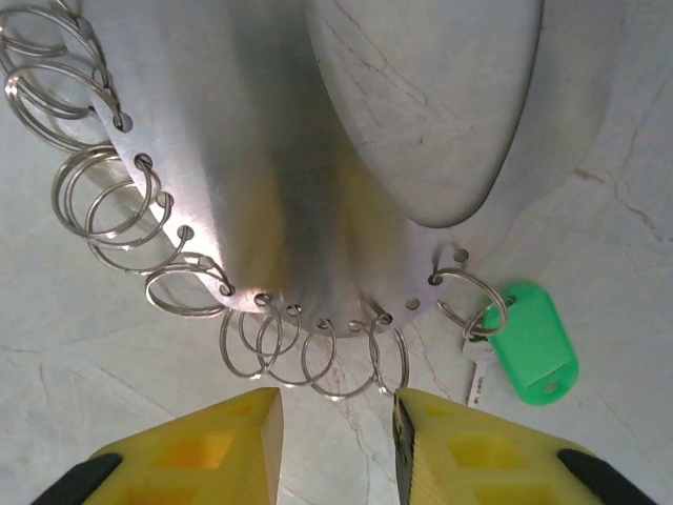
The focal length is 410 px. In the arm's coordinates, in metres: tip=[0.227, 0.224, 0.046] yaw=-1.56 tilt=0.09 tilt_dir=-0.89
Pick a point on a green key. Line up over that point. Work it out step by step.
Green key: at (533, 345)
Going straight down, the gripper lands at: (329, 326)
Offset right in the picture ≈ 0.061 m
Offset up in the picture ≈ -0.008 m
Picture right, in the arm's axes = (cos(yaw), sin(yaw)) = (cos(-1.56), sin(-1.56)) = (0.011, -1.000)
Picture up, in the arm's axes = (-sin(yaw), cos(yaw)) = (1.000, 0.011)
Move = offset right × picture right + offset up × picture up = 0.061 × (0.011, -1.000) + (-0.008) × (1.000, 0.011) = (-0.007, -0.061) m
New position = tip + move = (0.227, 0.224) + (-0.007, -0.061) = (0.220, 0.163) m
Length of the move = √((-0.007)² + (-0.061)²) = 0.061 m
Lined up before the move (within 0.02 m)? 0.061 ≥ 0.02, so no
